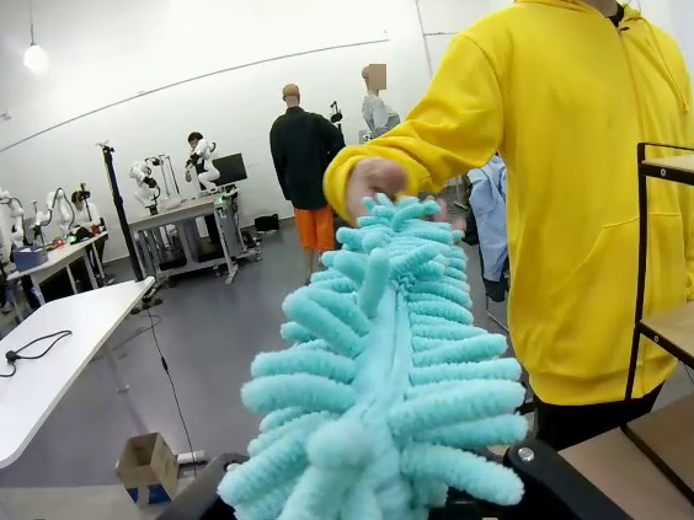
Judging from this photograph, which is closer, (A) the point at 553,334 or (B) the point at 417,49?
(A) the point at 553,334

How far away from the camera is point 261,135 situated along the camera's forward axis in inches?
233.52

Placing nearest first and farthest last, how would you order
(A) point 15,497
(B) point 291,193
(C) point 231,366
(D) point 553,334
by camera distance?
(D) point 553,334 → (A) point 15,497 → (C) point 231,366 → (B) point 291,193

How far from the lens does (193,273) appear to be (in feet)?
18.59

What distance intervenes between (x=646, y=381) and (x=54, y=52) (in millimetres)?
7117

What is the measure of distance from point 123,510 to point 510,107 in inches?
88.16

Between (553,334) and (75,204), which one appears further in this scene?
(75,204)

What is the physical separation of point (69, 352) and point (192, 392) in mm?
1724

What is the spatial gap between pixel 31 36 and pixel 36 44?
18.2 cm

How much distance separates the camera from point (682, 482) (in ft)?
1.13

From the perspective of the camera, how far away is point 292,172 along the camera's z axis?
3.57 meters

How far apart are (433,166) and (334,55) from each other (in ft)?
19.00

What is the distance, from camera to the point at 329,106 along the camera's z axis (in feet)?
19.49

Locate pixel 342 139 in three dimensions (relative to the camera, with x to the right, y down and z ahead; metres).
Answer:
(-0.039, -1.033, 3.707)

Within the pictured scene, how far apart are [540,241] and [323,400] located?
602 mm

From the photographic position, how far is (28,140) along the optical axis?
5.30 m

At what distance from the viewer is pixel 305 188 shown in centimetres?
358.4

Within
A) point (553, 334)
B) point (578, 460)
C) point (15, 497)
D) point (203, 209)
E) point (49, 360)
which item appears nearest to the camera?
point (578, 460)

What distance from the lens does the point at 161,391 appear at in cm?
280.3

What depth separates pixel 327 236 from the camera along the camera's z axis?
385.0cm

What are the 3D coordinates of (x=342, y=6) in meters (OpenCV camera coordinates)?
(-0.075, -3.475, 5.419)

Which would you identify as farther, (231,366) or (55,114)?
(55,114)

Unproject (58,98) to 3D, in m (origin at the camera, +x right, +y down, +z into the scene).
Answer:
(-4.140, -2.387, 5.180)
